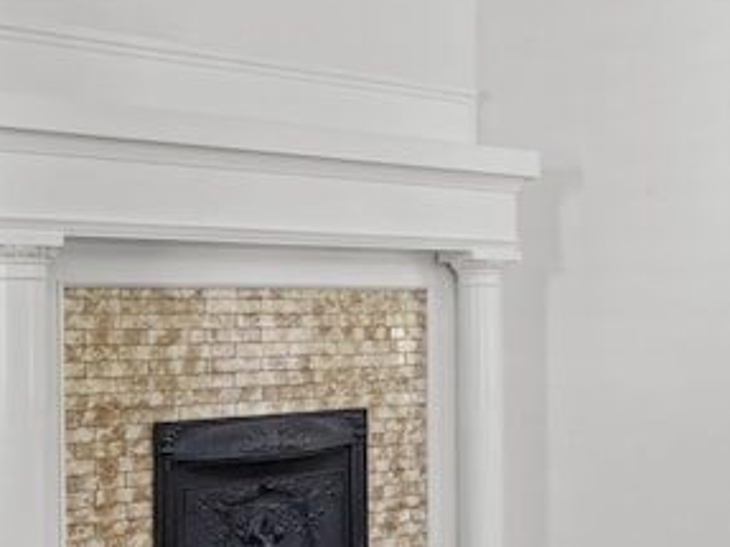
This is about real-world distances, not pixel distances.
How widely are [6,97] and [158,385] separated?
810 mm

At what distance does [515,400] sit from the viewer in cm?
273

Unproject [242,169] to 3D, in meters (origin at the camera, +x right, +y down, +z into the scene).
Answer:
(-0.31, -0.26, 2.04)

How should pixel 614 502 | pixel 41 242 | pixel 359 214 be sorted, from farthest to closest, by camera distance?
pixel 614 502 → pixel 359 214 → pixel 41 242

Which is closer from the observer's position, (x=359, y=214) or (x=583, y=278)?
(x=359, y=214)

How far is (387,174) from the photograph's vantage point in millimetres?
2246

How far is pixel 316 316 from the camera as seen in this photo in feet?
7.74

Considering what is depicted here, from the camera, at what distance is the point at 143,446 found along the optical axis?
6.85ft

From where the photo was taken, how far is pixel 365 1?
8.43ft

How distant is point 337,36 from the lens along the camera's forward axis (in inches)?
99.1

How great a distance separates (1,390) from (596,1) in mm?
2121

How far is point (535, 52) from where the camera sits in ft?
8.98

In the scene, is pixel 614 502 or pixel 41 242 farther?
pixel 614 502

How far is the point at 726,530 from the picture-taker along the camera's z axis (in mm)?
2530

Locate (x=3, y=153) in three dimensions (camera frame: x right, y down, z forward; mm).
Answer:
(-780, -257, 1731)

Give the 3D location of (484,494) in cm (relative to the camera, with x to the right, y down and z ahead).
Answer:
(35, 65, 244)

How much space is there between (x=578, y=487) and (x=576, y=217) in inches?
34.0

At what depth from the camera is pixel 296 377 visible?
7.60ft

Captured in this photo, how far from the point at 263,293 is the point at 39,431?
714 mm

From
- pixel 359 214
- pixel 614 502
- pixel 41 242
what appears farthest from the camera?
pixel 614 502

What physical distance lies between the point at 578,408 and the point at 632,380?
0.19 meters

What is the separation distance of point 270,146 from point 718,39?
4.82 feet

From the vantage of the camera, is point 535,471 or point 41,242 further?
point 535,471
